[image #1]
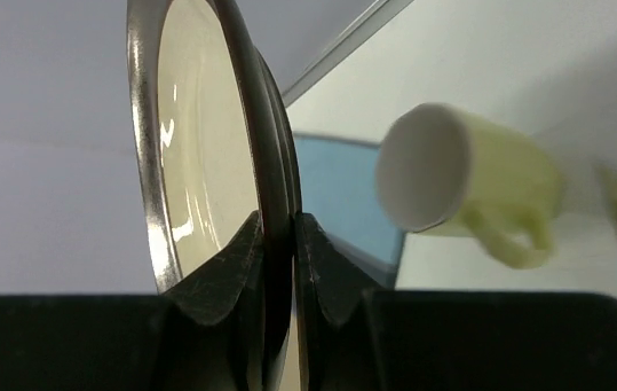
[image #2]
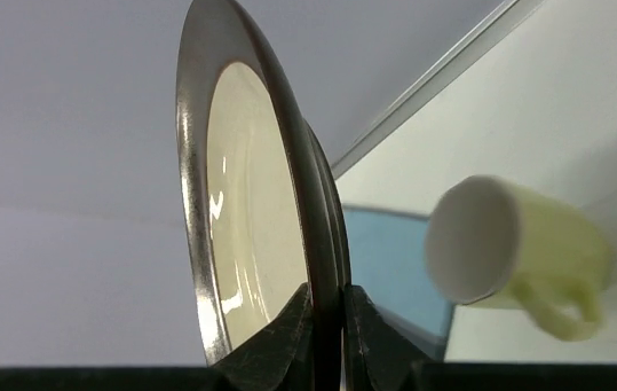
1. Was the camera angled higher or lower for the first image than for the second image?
lower
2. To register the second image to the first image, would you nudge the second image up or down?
up
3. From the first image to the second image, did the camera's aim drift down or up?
up
